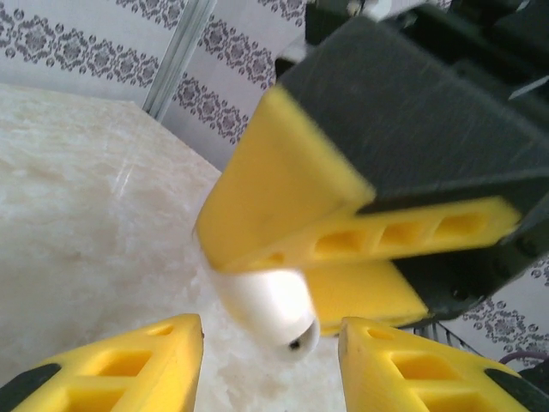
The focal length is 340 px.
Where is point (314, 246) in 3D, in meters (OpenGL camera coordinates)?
(0.009, -0.008, -0.070)

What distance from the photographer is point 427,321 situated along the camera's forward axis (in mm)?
126

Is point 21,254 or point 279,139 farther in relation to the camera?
point 21,254

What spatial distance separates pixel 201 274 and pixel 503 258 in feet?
1.041

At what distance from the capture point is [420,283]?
12.1 cm

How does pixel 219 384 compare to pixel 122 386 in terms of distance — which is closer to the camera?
pixel 122 386

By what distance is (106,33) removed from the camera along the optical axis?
590 millimetres

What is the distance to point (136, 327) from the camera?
0.278m

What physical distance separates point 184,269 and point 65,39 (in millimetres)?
447

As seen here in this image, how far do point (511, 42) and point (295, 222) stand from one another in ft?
0.219

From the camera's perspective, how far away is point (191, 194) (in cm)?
52.5

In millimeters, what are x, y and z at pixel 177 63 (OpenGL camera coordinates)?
(-202, 320, -738)

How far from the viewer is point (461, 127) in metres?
0.063

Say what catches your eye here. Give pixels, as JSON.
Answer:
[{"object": "white case", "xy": [270, 310]}]

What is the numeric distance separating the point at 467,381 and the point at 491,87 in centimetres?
6.5

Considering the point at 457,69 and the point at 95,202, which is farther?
the point at 95,202

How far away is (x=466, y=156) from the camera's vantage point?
60 mm

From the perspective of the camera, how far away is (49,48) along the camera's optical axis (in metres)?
0.528
